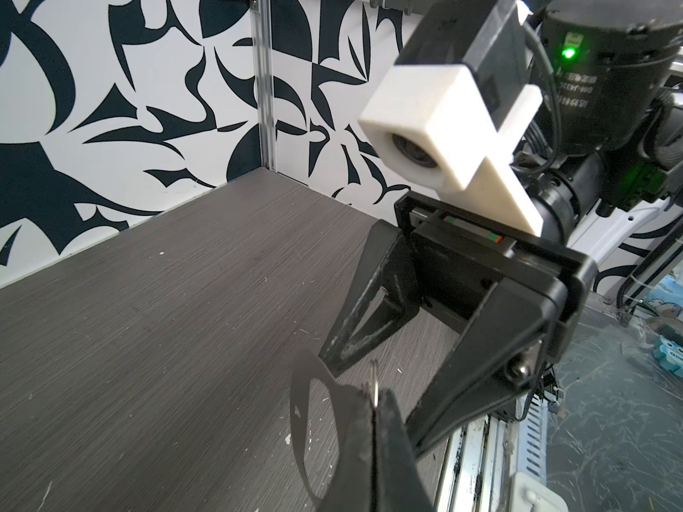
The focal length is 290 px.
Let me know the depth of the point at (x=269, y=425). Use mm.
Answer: 397 mm.
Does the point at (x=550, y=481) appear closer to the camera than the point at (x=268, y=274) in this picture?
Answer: Yes.
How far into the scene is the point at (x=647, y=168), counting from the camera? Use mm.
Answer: 153 mm.
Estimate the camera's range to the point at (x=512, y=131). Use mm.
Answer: 89 mm.
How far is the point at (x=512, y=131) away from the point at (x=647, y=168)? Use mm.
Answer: 146 mm.
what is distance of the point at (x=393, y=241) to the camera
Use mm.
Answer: 146 mm.
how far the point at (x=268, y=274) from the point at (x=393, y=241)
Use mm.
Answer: 479 mm.
